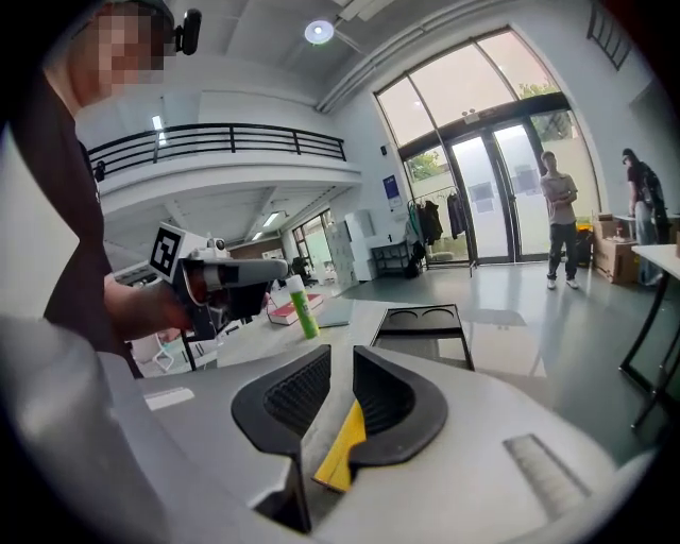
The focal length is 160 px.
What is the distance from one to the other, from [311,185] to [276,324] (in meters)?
3.06

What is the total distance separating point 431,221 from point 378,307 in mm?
2570

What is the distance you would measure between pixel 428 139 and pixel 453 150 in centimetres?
51.7

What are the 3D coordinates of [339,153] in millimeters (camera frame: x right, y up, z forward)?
(-74, 2791, 3454)

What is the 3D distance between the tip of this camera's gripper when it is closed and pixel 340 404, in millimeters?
287

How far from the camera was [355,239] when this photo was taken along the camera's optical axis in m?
3.70

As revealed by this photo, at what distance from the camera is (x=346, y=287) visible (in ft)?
14.56

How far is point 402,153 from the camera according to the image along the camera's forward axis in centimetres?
283.6

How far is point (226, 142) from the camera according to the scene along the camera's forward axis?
1.94 m

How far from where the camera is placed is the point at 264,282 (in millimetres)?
191

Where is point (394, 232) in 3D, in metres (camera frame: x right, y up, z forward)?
(1.131, 0.758, 3.333)

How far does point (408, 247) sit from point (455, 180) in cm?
156.5

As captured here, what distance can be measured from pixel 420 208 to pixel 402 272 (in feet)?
4.60

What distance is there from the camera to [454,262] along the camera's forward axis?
9.496ft

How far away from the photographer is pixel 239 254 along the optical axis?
16.779ft

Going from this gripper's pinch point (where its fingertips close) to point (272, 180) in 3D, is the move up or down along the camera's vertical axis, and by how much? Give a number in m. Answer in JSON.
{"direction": "up", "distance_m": 1.496}

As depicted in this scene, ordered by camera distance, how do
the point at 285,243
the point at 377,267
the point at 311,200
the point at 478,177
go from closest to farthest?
the point at 478,177 → the point at 377,267 → the point at 311,200 → the point at 285,243

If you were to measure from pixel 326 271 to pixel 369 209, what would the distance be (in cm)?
283.3

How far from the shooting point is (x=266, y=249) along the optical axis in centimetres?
559.6

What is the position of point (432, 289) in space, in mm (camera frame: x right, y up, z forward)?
(1409, -350, 2292)

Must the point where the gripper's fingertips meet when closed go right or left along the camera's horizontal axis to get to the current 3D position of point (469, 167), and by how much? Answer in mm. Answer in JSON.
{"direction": "right", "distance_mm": 2231}

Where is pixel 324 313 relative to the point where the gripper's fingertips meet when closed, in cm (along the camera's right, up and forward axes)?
(-7.8, -17.0, 63.7)

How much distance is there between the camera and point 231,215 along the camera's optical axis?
3434 mm

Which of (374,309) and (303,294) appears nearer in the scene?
(303,294)

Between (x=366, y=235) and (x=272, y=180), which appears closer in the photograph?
(x=272, y=180)

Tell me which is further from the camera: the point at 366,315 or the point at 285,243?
the point at 285,243

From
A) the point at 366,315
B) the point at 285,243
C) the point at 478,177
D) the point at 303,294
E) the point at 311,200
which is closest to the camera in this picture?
the point at 303,294
